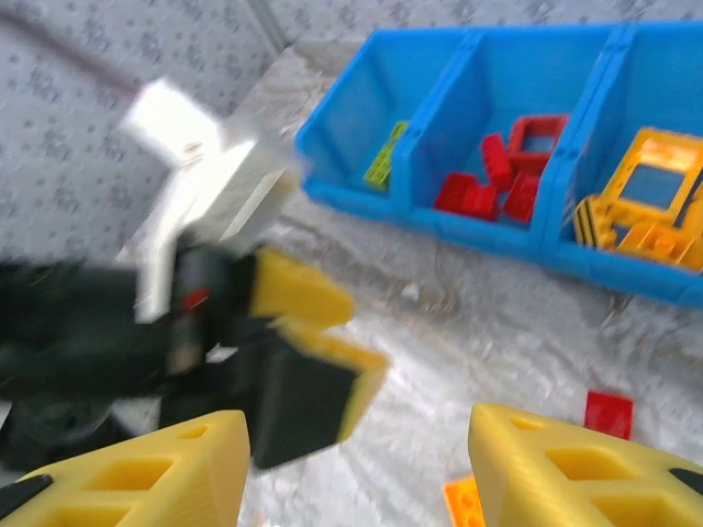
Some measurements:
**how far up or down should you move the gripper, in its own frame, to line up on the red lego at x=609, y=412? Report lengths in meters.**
The TCP, moving up or down in the tool frame to center on the red lego at x=609, y=412, needs to go 0.175 m down.

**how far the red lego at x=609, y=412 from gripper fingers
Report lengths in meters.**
The fingertips are 0.322 m from the red lego at x=609, y=412.

